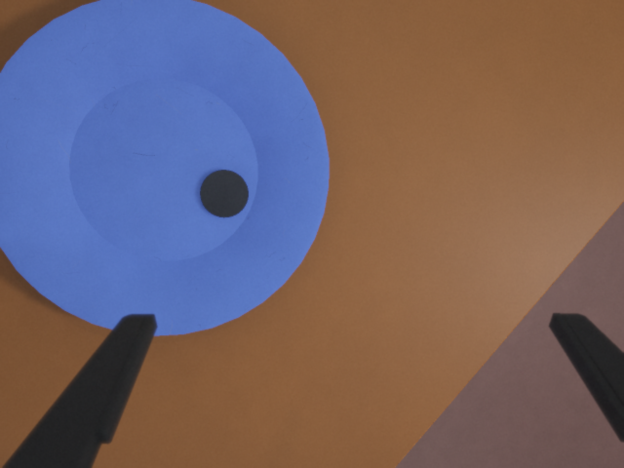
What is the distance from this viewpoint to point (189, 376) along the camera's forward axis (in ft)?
0.830

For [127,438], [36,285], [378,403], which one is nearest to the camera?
[36,285]

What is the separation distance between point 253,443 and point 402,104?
0.678 feet

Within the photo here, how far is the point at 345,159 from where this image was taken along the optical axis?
0.260 m

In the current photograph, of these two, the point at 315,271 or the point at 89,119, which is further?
the point at 315,271

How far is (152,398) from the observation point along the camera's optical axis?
0.821 ft

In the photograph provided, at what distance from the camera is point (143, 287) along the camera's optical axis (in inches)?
9.26

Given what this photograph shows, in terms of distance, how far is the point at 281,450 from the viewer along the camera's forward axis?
266 mm

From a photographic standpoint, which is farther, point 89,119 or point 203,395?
point 203,395

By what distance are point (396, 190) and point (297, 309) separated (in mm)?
87

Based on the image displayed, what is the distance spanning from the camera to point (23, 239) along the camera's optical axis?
0.220 m

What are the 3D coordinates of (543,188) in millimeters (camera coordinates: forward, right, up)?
(285, 140, 27)

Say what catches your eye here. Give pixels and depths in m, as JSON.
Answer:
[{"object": "coin", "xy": [224, 193], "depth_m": 0.243}, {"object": "plate", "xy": [143, 157], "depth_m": 0.236}]

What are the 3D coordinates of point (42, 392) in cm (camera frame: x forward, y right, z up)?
(24.0, -13.7, -8.1)

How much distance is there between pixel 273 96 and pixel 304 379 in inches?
6.11

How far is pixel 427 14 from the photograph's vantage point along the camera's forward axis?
0.263 meters

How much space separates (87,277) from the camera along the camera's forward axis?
0.750 ft

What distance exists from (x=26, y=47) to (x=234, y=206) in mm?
117
